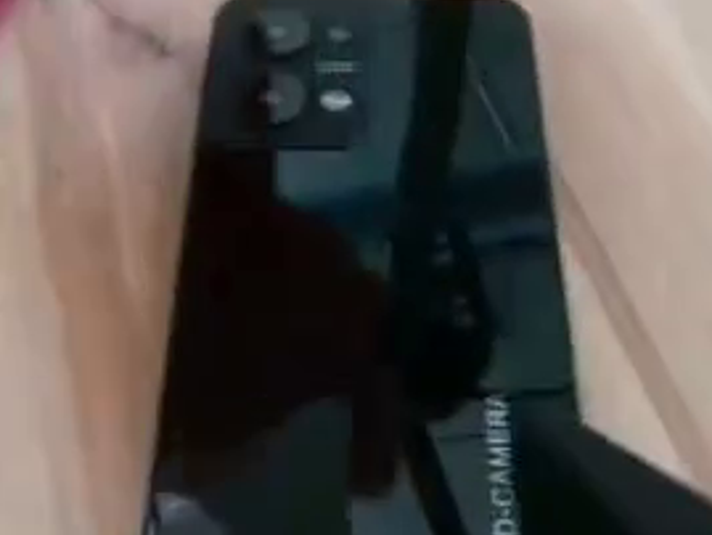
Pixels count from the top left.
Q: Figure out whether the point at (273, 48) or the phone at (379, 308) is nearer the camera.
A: the phone at (379, 308)
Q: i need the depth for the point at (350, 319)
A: 15.5 cm
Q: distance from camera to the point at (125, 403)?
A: 16.2 cm
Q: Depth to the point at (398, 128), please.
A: 17.7 cm
